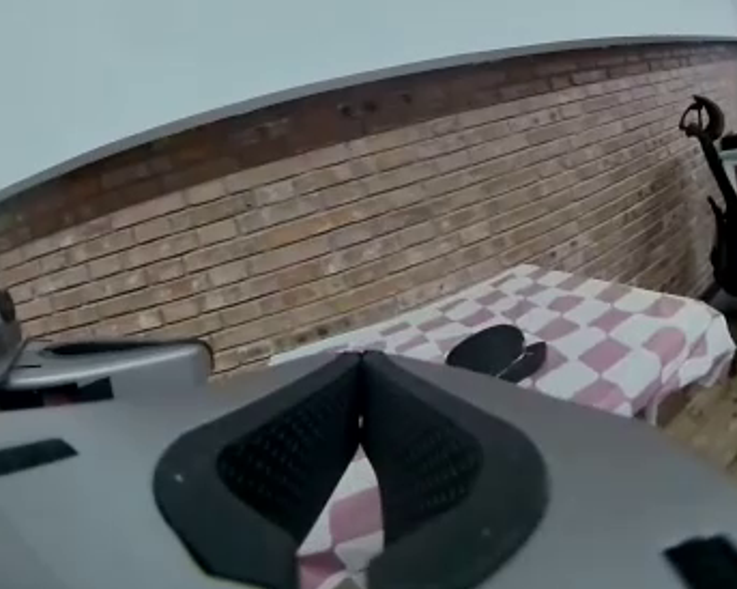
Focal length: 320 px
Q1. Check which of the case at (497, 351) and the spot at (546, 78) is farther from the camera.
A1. spot at (546, 78)

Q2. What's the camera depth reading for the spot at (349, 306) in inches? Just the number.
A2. 37.4

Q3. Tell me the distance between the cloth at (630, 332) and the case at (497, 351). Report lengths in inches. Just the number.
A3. 9.8

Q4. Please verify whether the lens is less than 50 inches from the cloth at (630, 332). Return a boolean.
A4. true

